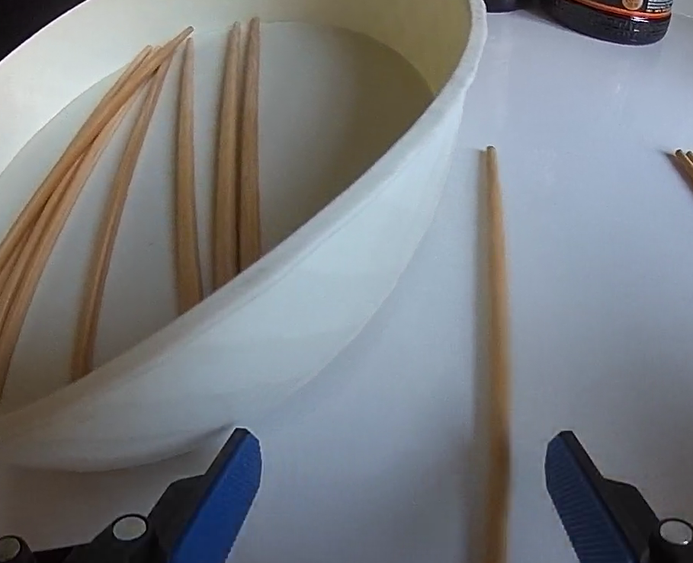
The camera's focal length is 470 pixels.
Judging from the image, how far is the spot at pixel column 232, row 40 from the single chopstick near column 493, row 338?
They're about 223 mm apart.
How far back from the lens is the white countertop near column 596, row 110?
Around 210 mm.
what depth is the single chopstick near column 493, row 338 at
Somewhere near 149 mm.
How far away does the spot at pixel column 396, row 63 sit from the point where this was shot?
Depth: 208 mm.
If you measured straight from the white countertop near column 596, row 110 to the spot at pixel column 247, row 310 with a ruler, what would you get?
About 221 mm apart.
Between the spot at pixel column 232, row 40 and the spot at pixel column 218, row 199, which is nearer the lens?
The spot at pixel column 218, row 199 is the nearer one.
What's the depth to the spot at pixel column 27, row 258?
Somewhere near 170 mm.
